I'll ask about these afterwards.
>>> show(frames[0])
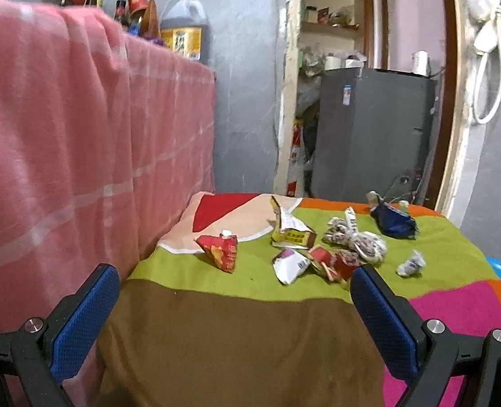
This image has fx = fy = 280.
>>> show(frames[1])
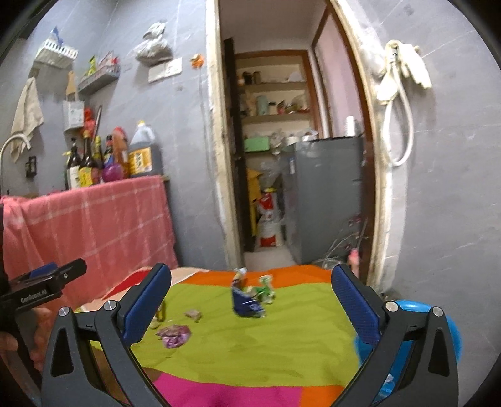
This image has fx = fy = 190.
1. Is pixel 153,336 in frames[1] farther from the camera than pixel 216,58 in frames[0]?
No.
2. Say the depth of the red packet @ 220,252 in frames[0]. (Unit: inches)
10.7 inches.
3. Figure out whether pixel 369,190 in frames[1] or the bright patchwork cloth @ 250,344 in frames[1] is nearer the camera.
The bright patchwork cloth @ 250,344 in frames[1].
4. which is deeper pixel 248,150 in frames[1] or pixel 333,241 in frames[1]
Pixel 248,150 in frames[1].
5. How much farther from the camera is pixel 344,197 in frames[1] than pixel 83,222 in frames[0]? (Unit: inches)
36.6 inches.
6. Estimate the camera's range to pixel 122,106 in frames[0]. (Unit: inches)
7.2 inches.
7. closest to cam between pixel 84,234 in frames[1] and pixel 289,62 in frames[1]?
Pixel 84,234 in frames[1].
